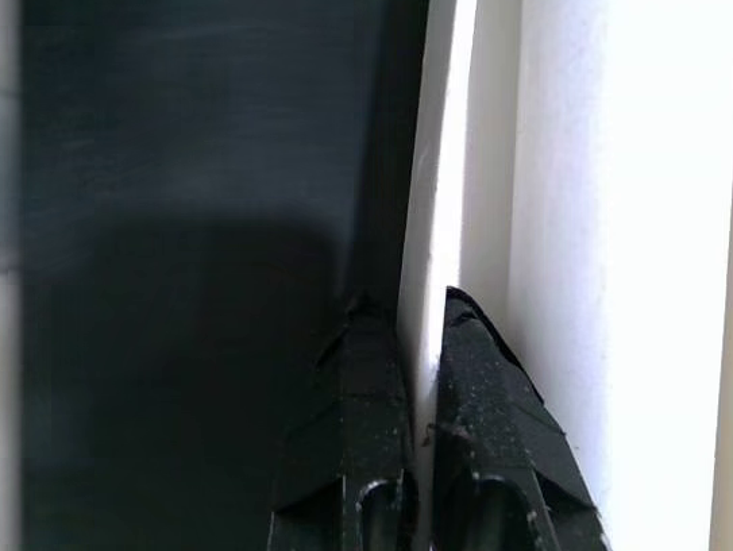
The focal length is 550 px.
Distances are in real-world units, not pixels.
point <373, 419> ↔ point <234, 191> distance: 67 mm
Distance (point <473, 332>, point <559, 322>): 17 mm
point <583, 174> distance from viewpoint: 85 mm
which farther point <590, 111> or point <354, 264>: point <354, 264>
measured distance point <354, 264> to point <590, 111>: 49 mm
camera range to point <234, 191>: 114 mm
point <473, 332> depth: 75 mm
closer to camera (point <373, 419> vs point <559, 322>): point <373, 419>
